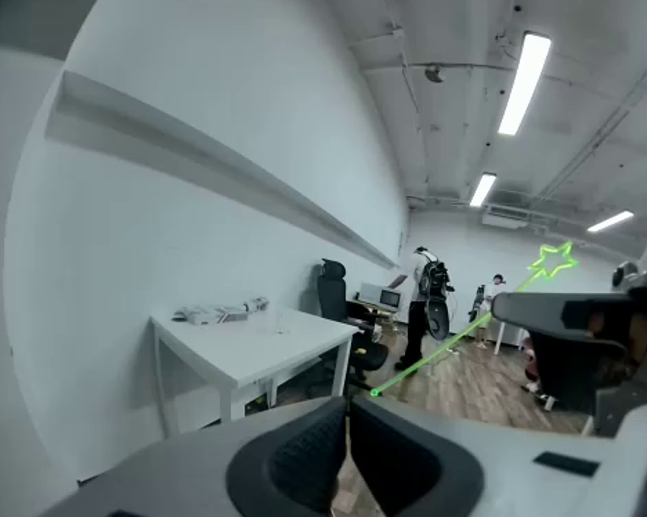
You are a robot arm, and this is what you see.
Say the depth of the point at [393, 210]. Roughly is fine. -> ~366 cm
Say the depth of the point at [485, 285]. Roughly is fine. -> ~362 cm
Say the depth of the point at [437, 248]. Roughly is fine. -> ~486 cm
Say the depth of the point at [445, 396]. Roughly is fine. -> ~163 cm
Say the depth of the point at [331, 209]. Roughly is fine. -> ~169 cm
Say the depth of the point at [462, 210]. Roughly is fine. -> ~471 cm
